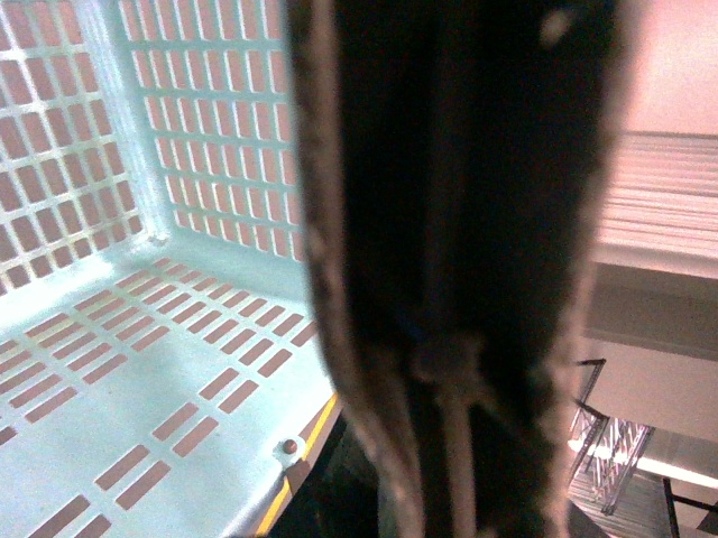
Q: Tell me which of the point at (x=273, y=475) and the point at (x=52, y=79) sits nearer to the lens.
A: the point at (x=273, y=475)
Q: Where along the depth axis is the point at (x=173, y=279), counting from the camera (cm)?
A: 30.8 cm
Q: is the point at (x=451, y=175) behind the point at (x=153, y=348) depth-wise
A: no
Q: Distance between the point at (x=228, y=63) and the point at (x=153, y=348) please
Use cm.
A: 16.9 cm
